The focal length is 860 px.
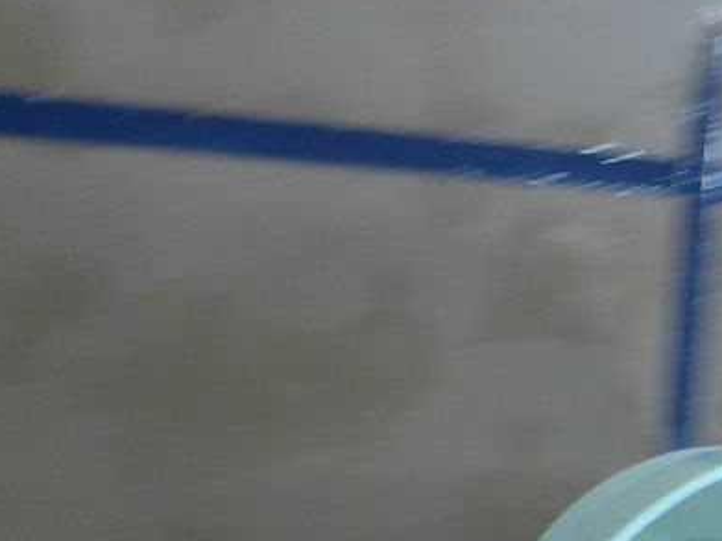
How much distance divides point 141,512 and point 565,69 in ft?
0.489

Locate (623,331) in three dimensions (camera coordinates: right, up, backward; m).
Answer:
(0.068, -0.016, -0.219)

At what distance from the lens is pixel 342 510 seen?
0.206 m

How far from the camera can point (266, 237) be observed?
0.206m

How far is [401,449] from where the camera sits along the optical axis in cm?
20.9

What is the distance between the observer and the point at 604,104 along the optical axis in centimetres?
21.9

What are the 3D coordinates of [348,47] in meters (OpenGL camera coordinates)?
(-0.003, 0.054, -0.210)

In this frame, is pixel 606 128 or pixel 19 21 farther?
pixel 606 128

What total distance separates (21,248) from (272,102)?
6.5 centimetres

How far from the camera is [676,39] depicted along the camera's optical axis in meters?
0.222

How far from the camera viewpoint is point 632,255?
22.0 centimetres

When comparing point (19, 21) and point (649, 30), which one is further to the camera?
point (649, 30)

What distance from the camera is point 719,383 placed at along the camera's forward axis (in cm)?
22.2

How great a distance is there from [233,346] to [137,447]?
31 millimetres

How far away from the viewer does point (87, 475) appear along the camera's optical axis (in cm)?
19.8

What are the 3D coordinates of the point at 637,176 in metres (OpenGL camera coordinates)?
(0.072, 0.025, -0.221)

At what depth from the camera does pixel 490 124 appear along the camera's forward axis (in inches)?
8.45

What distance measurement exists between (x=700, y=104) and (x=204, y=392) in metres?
0.147

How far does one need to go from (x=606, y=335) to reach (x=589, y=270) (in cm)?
1.7

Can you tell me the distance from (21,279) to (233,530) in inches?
2.93
